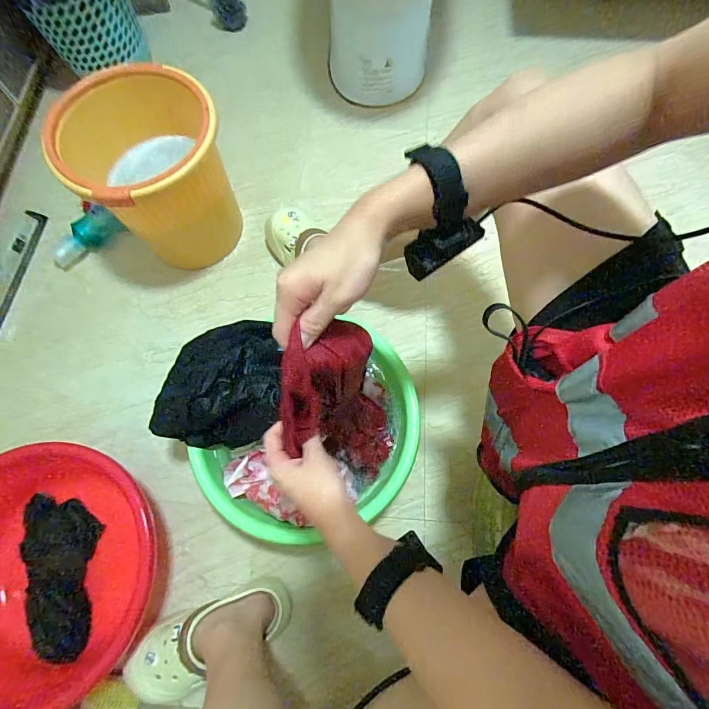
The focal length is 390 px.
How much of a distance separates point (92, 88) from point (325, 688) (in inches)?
40.36

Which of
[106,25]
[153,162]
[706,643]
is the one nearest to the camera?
[706,643]

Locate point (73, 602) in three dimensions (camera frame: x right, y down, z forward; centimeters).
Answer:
(-44.8, 39.6, 62.8)

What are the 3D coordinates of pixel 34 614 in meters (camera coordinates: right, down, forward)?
(-0.490, 0.398, 0.602)

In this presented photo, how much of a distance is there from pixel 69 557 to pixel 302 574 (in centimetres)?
38.8

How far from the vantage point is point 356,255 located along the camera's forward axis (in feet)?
0.94

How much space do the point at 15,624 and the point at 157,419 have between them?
1.197ft

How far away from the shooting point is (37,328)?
0.85 m

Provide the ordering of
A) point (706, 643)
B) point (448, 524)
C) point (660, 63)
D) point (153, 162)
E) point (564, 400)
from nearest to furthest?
1. point (706, 643)
2. point (660, 63)
3. point (564, 400)
4. point (448, 524)
5. point (153, 162)

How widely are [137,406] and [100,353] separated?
0.17 meters

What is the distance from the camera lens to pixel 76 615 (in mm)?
618

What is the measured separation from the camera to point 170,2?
101.7cm

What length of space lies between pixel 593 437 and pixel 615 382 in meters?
0.04

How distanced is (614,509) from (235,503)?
51.6 centimetres

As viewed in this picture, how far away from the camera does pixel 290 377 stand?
1.067 feet

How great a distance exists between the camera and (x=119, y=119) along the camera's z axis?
697 millimetres

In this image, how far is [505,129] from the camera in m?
0.29

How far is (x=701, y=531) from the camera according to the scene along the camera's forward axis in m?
0.18

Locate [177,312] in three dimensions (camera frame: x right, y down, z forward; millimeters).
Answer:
(-370, -87, 826)

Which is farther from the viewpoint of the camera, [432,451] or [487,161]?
[432,451]

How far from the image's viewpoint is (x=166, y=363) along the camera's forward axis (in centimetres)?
78.6

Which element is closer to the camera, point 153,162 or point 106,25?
point 153,162

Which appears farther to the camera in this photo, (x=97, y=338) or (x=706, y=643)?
(x=97, y=338)
